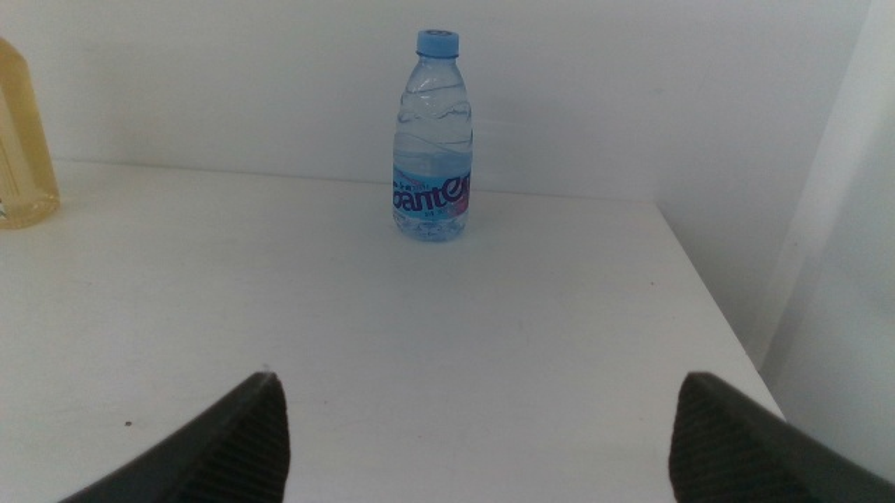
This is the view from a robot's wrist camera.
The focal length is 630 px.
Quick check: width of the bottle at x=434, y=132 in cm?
6.2

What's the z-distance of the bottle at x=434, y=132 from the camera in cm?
49.5

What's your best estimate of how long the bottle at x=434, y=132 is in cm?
16.8

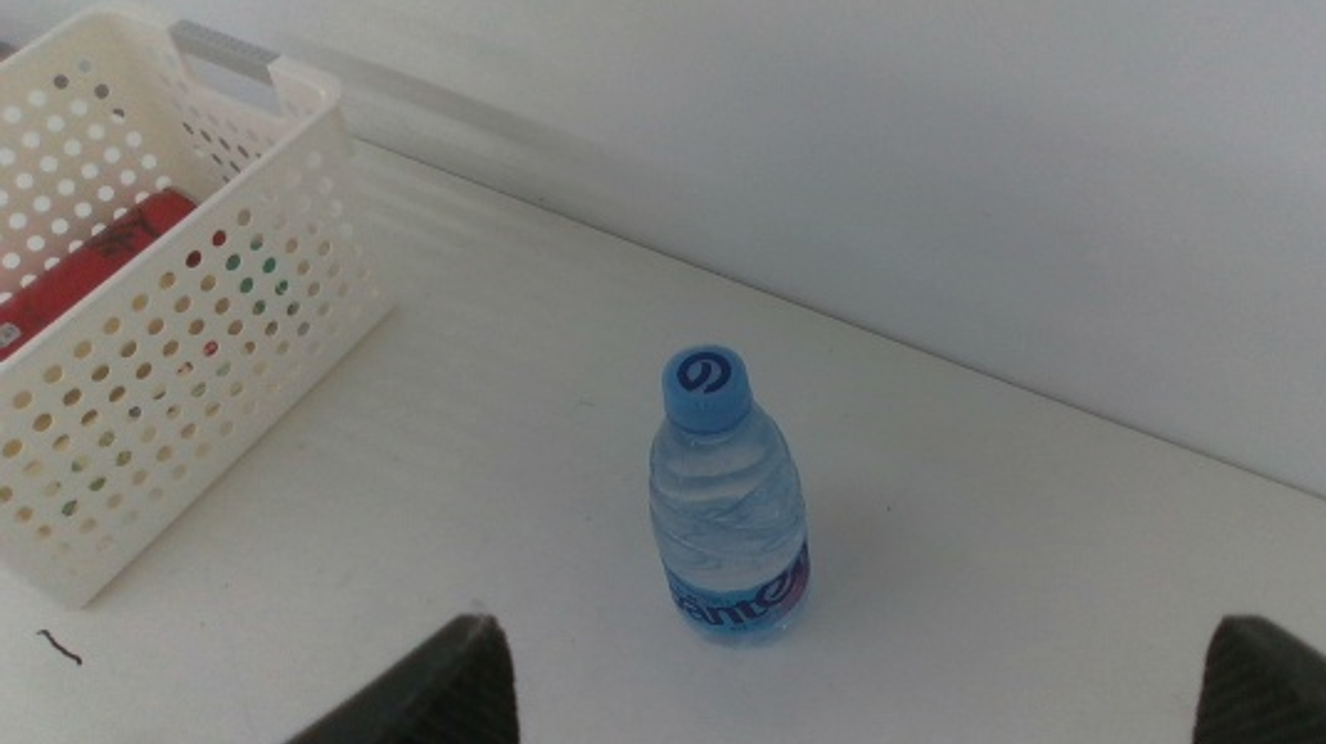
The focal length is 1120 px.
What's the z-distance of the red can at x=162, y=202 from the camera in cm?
66.8

